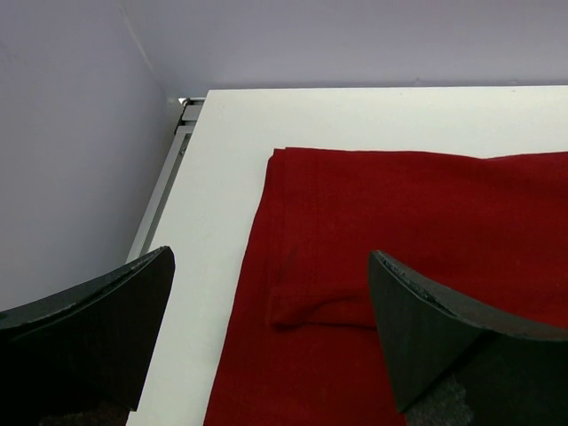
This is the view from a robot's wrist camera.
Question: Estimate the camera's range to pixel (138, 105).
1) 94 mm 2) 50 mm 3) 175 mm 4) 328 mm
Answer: 4)

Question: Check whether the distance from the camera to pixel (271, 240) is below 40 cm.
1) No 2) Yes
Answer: 2)

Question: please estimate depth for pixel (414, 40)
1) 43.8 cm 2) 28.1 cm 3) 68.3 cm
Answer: 2)

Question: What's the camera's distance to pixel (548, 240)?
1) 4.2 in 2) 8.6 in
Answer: 2)

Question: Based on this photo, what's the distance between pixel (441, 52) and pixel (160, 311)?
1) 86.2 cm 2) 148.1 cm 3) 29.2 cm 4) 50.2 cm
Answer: 3)

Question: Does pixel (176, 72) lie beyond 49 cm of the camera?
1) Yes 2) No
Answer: 2)

